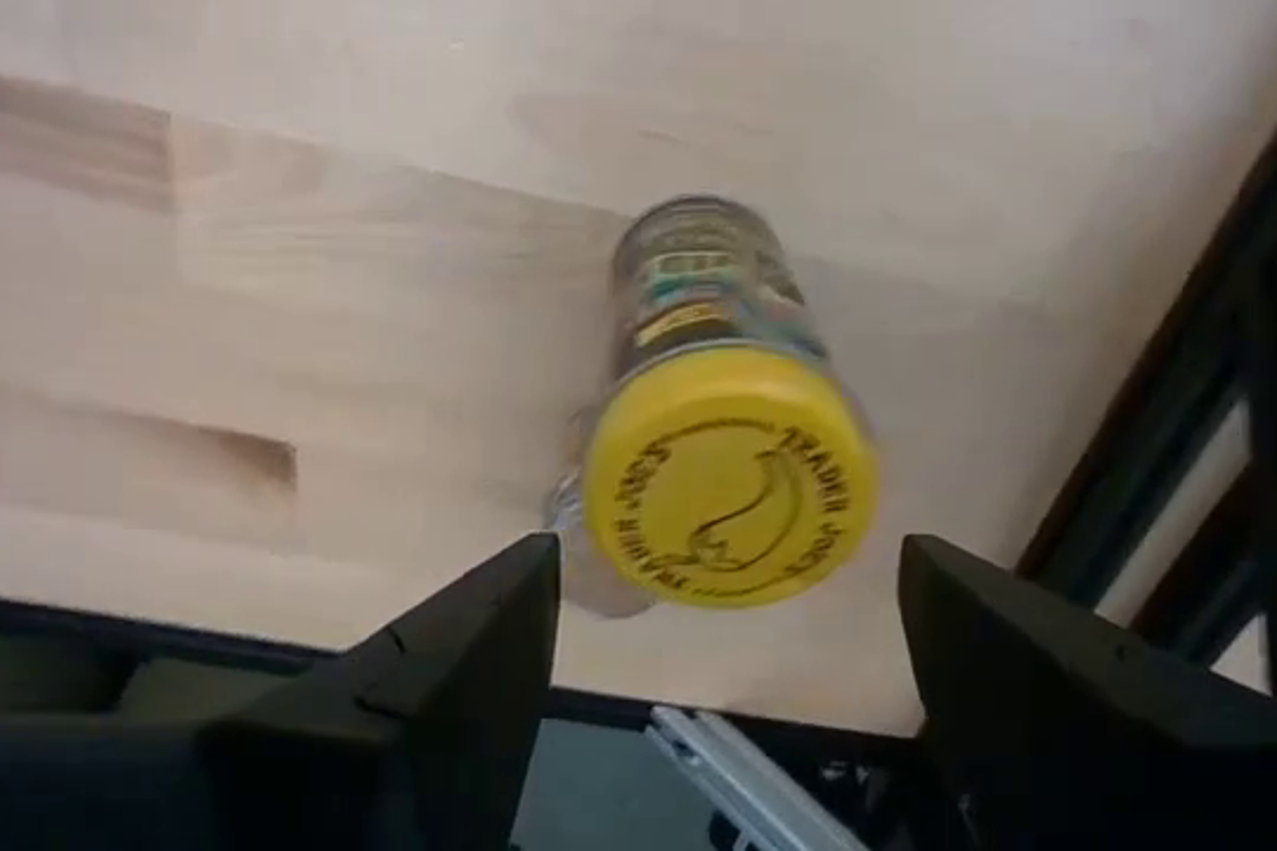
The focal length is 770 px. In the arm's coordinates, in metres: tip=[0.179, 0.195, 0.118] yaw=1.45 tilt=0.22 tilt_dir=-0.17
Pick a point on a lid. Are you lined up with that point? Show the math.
Lid: at (729, 459)
Where the gripper would land: (724, 493)
Error right in the picture ~ 0.000 m
Error up in the picture ~ 0.006 m
Picture right, in the arm's axes = (cos(yaw), sin(yaw)) = (cos(1.45), sin(1.45)) = (0.121, 0.993)
Picture up, in the arm's axes = (-sin(yaw), cos(yaw)) = (-0.993, 0.121)
Move = error right * picture right + error up * picture up = 0.000 * (0.121, 0.993) + 0.006 * (-0.993, 0.121) = (-0.006, 0.001) m
New position = tip + move = (0.179, 0.195) + (-0.006, 0.001) = (0.173, 0.196) m
Length of the move = sqrt((-0.006)**2 + 0.001**2) = 0.006 m
Lined up (within 0.02 m)? 0.006 < 0.02, so yes
